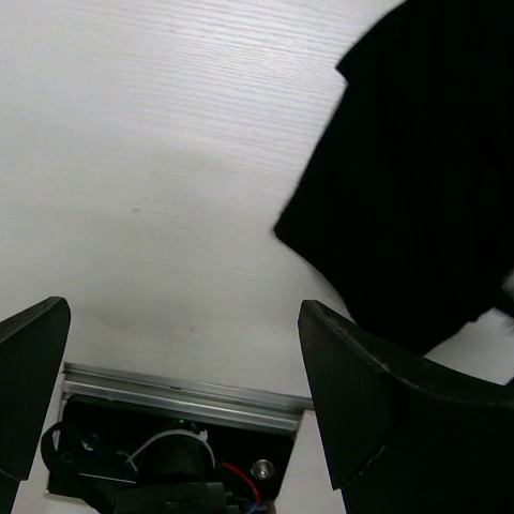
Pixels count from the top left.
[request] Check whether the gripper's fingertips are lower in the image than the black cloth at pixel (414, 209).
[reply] yes
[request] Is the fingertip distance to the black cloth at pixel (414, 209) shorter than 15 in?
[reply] yes
